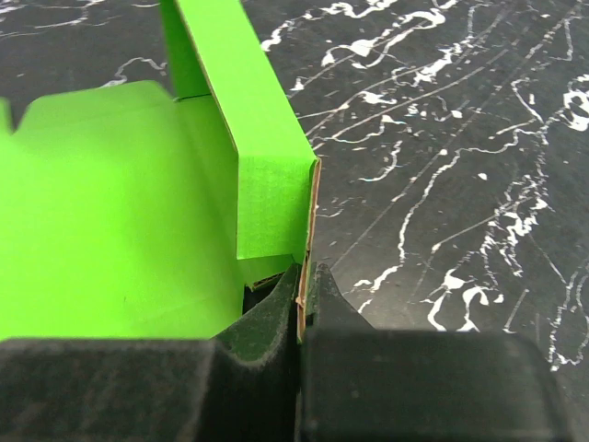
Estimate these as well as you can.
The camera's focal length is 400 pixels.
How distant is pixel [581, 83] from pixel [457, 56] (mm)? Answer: ~97 mm
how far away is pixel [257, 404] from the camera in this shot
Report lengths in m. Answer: I'd say 0.050 m.
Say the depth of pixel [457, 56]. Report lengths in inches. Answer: 11.0 in or so.
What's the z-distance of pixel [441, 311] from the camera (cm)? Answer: Estimated at 18.2 cm.
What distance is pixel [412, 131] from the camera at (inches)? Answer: I'd estimate 9.3 in.
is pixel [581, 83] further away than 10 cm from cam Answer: yes
